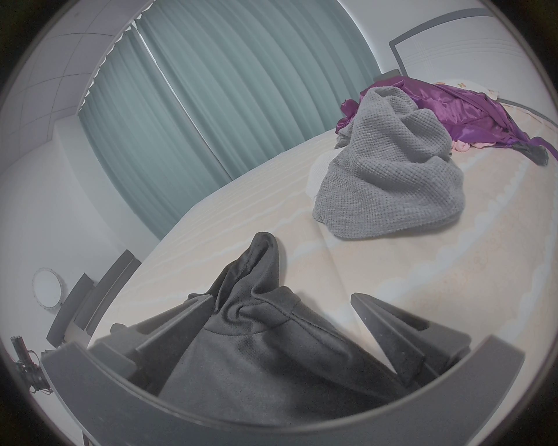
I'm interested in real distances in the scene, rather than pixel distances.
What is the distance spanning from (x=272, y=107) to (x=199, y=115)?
0.657 metres

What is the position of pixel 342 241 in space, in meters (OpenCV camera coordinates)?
(0.063, 0.018, 0.143)

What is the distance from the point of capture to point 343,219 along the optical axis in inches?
5.41

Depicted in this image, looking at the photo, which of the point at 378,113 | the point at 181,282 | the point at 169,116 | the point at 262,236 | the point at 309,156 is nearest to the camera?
the point at 378,113

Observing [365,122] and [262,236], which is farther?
[262,236]

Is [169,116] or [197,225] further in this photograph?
[169,116]

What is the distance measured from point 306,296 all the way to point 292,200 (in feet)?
0.622

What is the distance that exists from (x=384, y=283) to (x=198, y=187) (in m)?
1.729

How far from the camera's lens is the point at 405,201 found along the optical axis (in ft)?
0.309

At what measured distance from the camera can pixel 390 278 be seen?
91 millimetres

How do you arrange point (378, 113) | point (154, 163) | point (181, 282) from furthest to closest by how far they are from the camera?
point (154, 163) > point (181, 282) > point (378, 113)

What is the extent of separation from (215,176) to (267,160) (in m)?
0.551

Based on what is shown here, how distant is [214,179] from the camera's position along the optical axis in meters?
1.418

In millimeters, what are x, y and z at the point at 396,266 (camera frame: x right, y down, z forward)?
(90, 33, 95)

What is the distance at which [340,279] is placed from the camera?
11.4 cm

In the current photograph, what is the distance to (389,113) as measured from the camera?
3.88 inches

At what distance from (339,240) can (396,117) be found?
132 millimetres

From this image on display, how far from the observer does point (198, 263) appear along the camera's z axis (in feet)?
0.880

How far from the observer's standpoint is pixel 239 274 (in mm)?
168

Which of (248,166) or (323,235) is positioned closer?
(323,235)

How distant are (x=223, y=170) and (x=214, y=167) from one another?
96 mm

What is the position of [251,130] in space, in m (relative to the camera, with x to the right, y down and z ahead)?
(-0.234, -0.796, 1.154)

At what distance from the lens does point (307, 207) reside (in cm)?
22.6
